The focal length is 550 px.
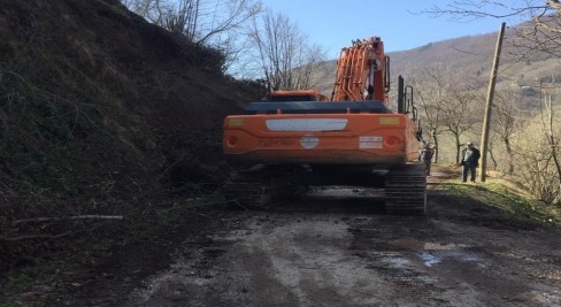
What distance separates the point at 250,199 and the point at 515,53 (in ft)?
17.2

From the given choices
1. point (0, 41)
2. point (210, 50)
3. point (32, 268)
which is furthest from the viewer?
point (210, 50)

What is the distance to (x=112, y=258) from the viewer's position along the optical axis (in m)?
6.16

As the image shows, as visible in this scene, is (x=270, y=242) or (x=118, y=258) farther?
(x=270, y=242)

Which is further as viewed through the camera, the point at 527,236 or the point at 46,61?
the point at 46,61

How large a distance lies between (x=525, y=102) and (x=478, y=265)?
2894 cm

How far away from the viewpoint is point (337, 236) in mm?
7895

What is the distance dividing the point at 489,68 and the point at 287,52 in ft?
44.5

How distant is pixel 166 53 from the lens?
58.6ft

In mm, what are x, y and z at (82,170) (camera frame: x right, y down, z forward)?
(-3130, 271, 8712)

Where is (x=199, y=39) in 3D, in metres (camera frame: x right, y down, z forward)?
(-3.29, -4.62, 22.28)

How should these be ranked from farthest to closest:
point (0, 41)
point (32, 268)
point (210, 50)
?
point (210, 50) → point (0, 41) → point (32, 268)

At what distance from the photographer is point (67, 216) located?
19.2 ft

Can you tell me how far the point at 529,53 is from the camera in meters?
8.04

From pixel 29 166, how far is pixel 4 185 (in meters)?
1.37

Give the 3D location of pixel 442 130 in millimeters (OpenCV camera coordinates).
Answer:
(13369, -1911, 45798)

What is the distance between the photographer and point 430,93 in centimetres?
4810

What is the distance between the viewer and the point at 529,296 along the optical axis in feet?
16.5

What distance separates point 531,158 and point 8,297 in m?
17.8

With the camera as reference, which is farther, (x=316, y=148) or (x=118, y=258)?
(x=316, y=148)

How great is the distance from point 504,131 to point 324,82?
12756 mm

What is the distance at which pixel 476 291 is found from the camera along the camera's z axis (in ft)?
16.8

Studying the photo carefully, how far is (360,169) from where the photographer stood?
10784 mm
